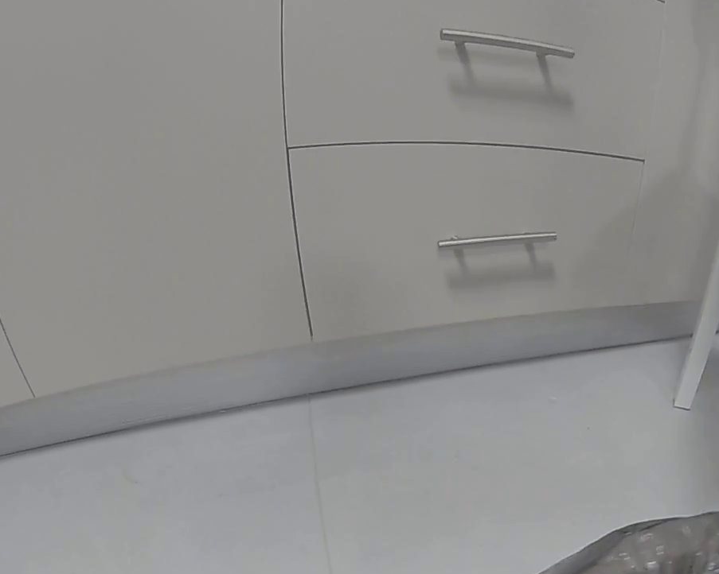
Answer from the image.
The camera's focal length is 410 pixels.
Distance from camera to pixel <683, 403>: does it exceed 22 centimeters? (yes/no) Answer: Yes
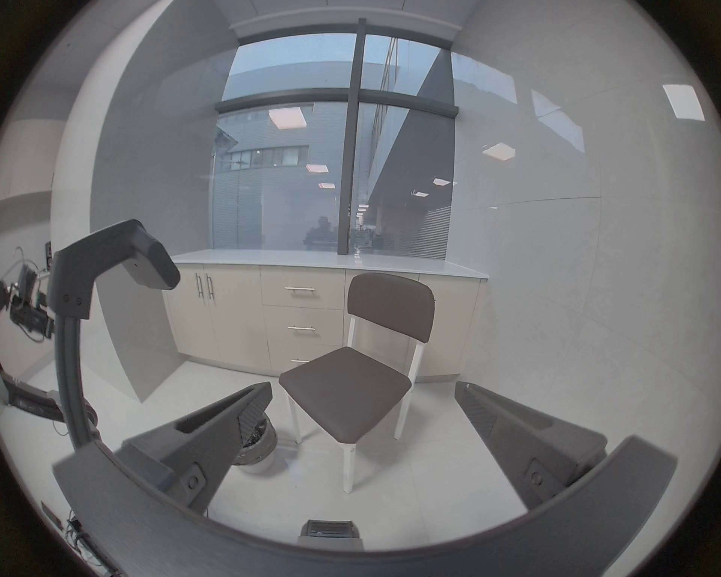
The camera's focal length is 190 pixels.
Distance from camera to pixel <250, 158>: does it exceed 200 centimeters? (yes/no) Answer: No
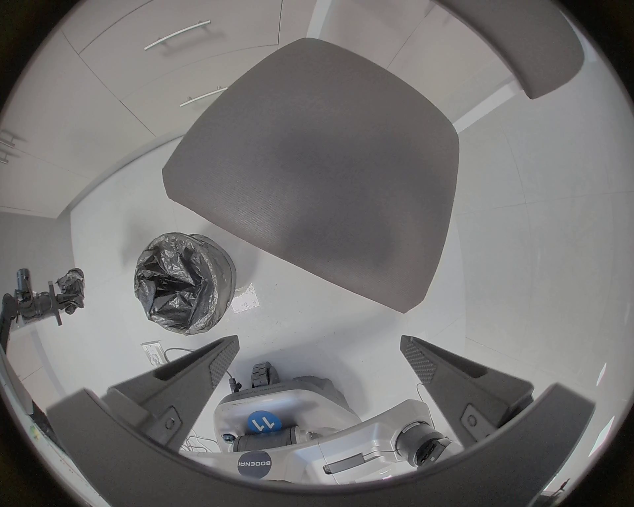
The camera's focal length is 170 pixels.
Distance from camera to pixel <212, 334>: does it exceed 30 centimeters? (yes/no) Answer: Yes
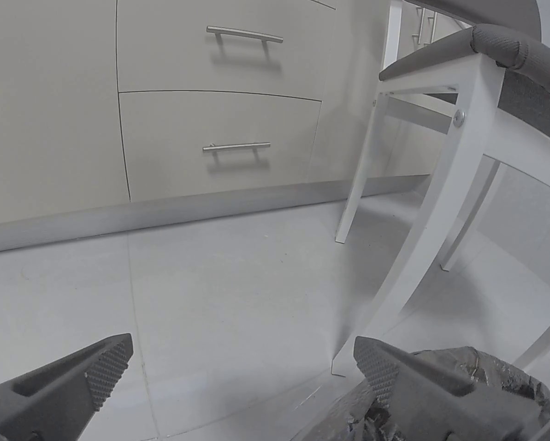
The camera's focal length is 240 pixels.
Distance from camera to pixel <253, 308>: does it exceed 70 centimeters? (yes/no) Answer: No
